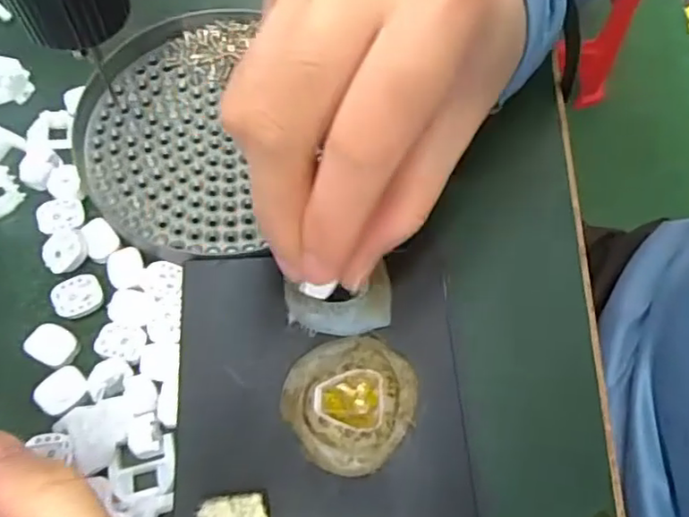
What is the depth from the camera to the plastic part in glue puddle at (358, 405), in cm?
18.9
